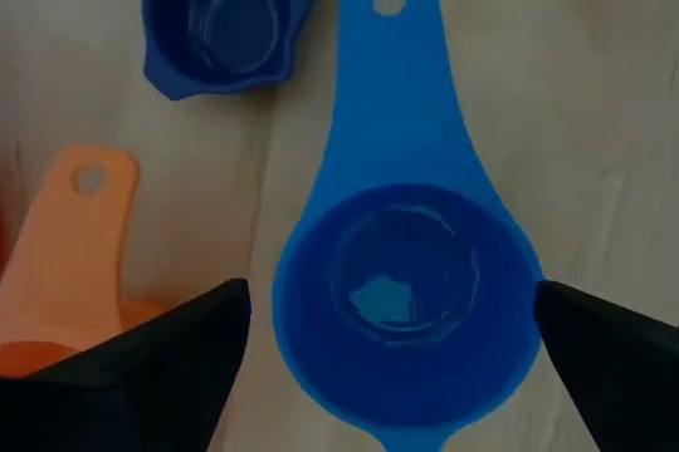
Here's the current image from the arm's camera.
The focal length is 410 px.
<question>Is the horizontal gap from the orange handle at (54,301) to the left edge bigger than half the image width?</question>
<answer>No</answer>
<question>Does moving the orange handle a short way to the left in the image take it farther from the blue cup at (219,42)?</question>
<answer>Yes</answer>
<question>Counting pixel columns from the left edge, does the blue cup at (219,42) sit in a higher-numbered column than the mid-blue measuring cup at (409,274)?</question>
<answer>No</answer>
